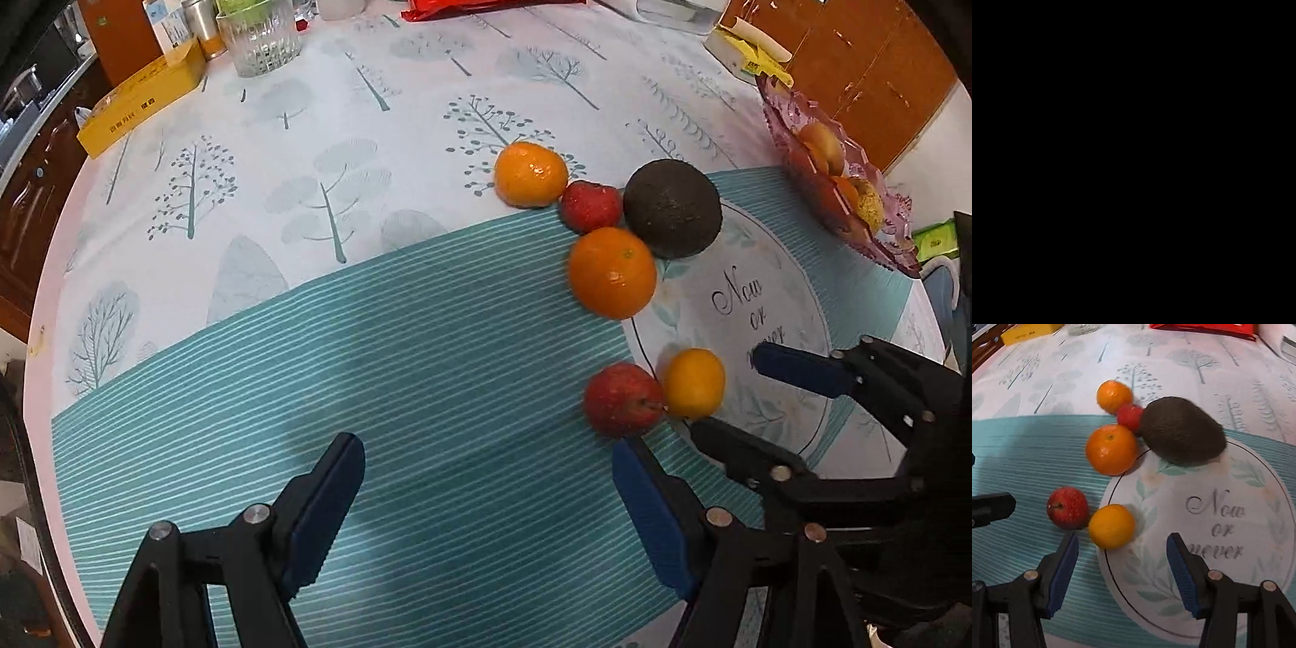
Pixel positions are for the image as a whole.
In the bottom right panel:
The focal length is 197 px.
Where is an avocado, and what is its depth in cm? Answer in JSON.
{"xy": [1182, 435], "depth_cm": 14.4}
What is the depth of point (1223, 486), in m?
0.170
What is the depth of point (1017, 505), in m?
0.177
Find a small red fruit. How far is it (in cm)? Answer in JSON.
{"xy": [1129, 416], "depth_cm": 17.7}
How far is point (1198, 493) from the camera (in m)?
0.169
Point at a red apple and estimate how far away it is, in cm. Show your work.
Position in the image: (1067, 507)
Edges: (1063, 529), (1075, 488)
Span in the image = sqrt((1075 - 1063)**2 + (529 - 488)**2) = 43 px
Real span ~ 3.4 cm
Depth = focal length * real span / span in the image = 197 * 3.4 / 43 = 15.6 cm
